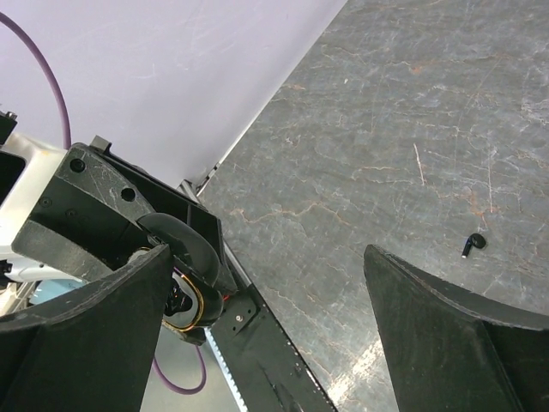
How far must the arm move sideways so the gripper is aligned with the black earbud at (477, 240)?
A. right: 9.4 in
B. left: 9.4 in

A. right: 9.4 in

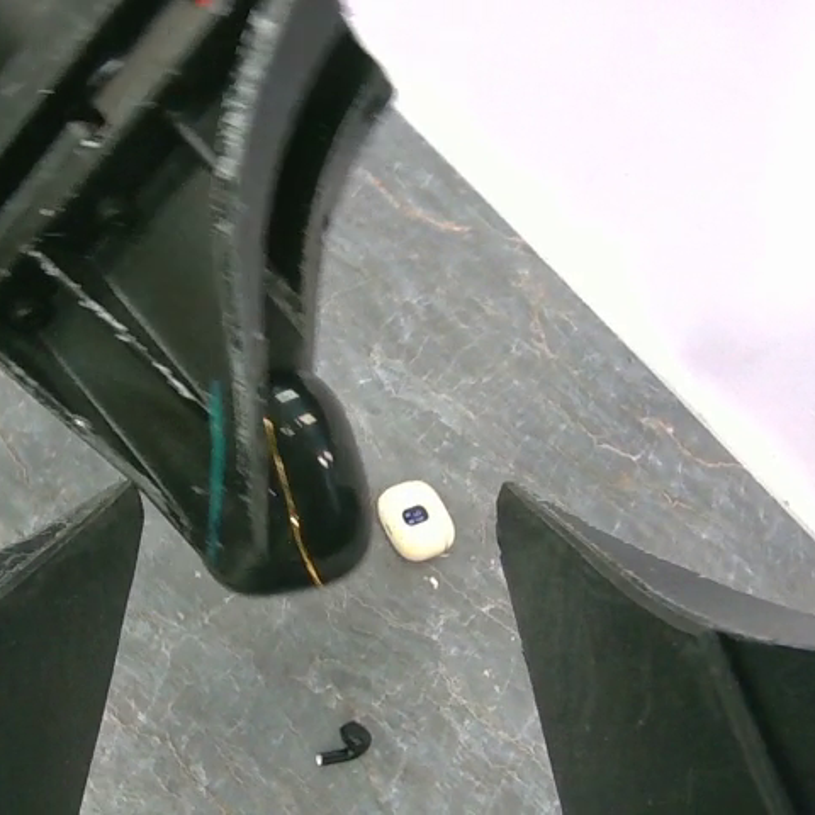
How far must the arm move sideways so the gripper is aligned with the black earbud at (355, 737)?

Right: 0.7 in

